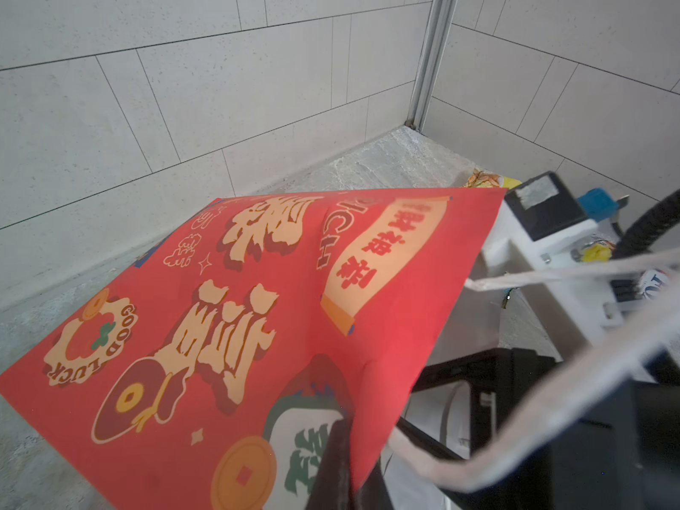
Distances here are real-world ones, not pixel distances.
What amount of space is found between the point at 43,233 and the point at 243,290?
35.6cm

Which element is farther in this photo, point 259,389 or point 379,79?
point 379,79

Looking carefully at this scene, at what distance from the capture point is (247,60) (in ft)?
1.263

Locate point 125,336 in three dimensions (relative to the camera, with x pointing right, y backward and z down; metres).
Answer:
(-0.131, -0.177, 0.047)

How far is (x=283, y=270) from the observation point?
15.6 cm

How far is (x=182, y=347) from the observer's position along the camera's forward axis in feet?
0.517

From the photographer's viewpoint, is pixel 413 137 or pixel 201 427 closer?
pixel 201 427

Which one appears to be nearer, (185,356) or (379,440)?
(379,440)

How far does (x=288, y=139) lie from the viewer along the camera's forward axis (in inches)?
19.41

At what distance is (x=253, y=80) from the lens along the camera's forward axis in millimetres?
405

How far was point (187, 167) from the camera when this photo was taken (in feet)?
1.354

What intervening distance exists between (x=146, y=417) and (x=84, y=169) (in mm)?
327

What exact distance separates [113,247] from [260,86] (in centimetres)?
29.5

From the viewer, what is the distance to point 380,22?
48.7cm

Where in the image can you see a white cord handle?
(568,273)

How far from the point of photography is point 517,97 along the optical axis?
0.560 m

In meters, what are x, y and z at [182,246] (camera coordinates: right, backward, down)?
(-0.111, -0.206, -0.005)

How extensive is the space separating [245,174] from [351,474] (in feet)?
1.551
